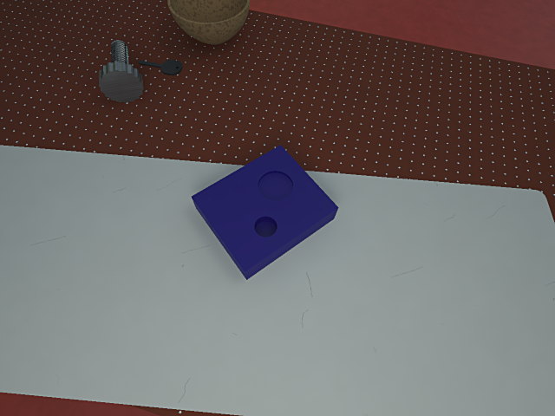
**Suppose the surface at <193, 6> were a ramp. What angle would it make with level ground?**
56°

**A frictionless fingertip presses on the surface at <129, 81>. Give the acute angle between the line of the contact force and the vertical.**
90°

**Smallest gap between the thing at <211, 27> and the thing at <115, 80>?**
7 cm

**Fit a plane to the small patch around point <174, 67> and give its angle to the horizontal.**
1°

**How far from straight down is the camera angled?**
28°

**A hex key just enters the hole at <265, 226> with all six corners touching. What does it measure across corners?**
2 cm

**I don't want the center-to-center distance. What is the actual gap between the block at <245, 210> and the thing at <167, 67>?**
19 cm

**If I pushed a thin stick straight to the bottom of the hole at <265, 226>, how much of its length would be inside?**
1 cm

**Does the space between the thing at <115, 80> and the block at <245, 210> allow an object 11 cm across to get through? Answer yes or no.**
yes

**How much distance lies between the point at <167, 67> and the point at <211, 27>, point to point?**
8 cm

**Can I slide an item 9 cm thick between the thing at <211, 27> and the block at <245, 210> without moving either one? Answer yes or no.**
yes

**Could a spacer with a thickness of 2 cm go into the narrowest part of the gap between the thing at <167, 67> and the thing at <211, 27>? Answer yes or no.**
yes

